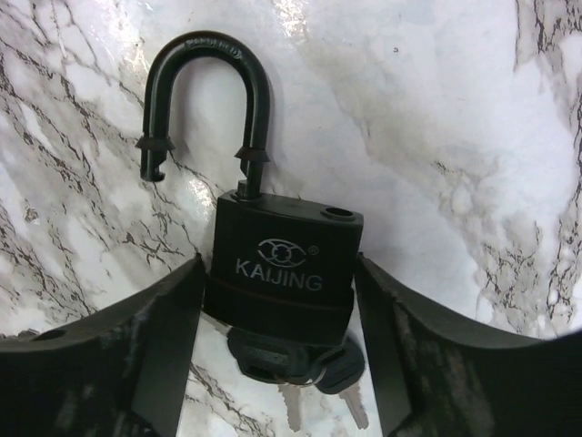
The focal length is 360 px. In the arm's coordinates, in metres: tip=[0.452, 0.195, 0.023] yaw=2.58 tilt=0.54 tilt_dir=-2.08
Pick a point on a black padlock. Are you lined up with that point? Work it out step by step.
Black padlock: at (279, 281)
Spot straight below the gripper: (278, 267)
Gap right in the image ≈ 0.002 m
Gap up in the image ≈ 0.006 m, ignoring height (the point only appears below the landing spot because of the viewpoint)
Image right, in the arm's axes = (cos(yaw), sin(yaw)) = (cos(2.58), sin(2.58)) = (-0.846, 0.533)
Image up, in the arm's axes = (-sin(yaw), cos(yaw)) = (-0.533, -0.846)
Move = gap right × image right + gap up × image up = 0.002 × (-0.846, 0.533) + 0.006 × (-0.533, -0.846) = (-0.005, -0.004) m
Goal = tip + move = (0.452, 0.195) + (-0.005, -0.004) = (0.447, 0.191) m
Distance to move = √((-0.005)² + (-0.004)²) = 0.006 m
Lined up (within 0.02 m)? 0.006 < 0.02, so yes
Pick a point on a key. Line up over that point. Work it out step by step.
Key: at (289, 391)
Spot straight below the gripper: (278, 267)
Gap right in the image ≈ 0.004 m
Gap up in the image ≈ -0.073 m
Image right, in the arm's axes = (cos(yaw), sin(yaw)) = (cos(2.58), sin(2.58)) = (-0.846, 0.533)
Image up, in the arm's axes = (-sin(yaw), cos(yaw)) = (-0.533, -0.846)
Move = gap right × image right + gap up × image up = 0.004 × (-0.846, 0.533) + (-0.073) × (-0.533, -0.846) = (0.036, 0.064) m
Goal = tip + move = (0.452, 0.195) + (0.036, 0.064) = (0.488, 0.259) m
Distance to move = √(0.036² + 0.064²) = 0.073 m
Already lined up (within 0.02 m)? 0.073 ≥ 0.02, so no
